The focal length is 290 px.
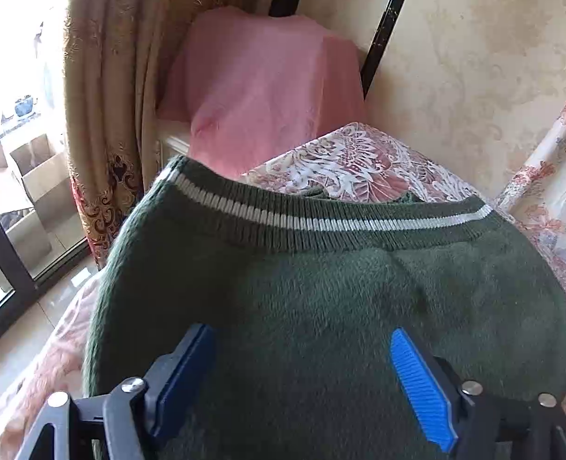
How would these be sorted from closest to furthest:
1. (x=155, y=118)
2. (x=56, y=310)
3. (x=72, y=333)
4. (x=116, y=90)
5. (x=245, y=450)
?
(x=245, y=450)
(x=72, y=333)
(x=116, y=90)
(x=155, y=118)
(x=56, y=310)

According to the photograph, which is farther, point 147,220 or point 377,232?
point 377,232

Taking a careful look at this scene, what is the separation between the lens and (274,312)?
15.3 centimetres

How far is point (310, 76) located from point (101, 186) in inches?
20.94

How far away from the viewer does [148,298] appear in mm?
131

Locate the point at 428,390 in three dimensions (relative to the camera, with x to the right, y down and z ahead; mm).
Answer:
(45, 49, 72)

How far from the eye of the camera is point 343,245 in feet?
0.650

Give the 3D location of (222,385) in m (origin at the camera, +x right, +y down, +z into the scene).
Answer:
(-0.029, 0.072, 0.119)

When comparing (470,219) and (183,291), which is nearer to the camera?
(183,291)

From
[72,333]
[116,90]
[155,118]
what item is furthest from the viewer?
[155,118]

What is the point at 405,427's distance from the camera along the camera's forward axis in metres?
0.112

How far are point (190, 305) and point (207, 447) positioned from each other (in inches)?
2.86

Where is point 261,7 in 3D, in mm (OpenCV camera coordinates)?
(-76, -670, 678)

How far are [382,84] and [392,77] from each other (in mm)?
34

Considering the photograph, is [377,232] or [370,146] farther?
[370,146]

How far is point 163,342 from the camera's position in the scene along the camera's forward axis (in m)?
0.122

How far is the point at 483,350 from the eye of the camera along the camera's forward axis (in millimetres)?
145

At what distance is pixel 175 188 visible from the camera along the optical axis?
0.575 ft

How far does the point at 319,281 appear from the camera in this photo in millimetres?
172

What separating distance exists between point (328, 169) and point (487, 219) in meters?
0.186

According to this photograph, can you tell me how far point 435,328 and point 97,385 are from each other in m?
0.187

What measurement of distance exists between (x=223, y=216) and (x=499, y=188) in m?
0.723

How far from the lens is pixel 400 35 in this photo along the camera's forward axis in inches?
22.05
